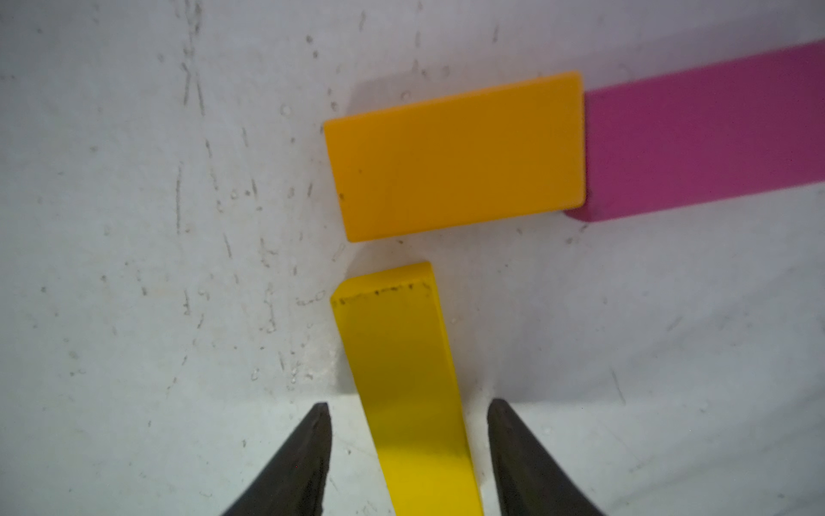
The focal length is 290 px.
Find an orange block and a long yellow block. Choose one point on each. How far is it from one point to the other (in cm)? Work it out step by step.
Orange block: pixel (455, 155), depth ≈ 7.0 cm
Long yellow block: pixel (401, 380), depth ≈ 8.7 cm
Gap in the image plane ≈ 5.9 cm
Depth gap = 8.7 − 7.0 = 1.7 cm
Total distance = √(gap in the image plane² + depth gap²) = √(5.9² + 1.7²) = 6.1 cm
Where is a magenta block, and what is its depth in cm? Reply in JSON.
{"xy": [705, 129], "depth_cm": 6.6}
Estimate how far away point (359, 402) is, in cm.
10.7
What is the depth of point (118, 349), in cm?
10.7
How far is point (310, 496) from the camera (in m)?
0.080
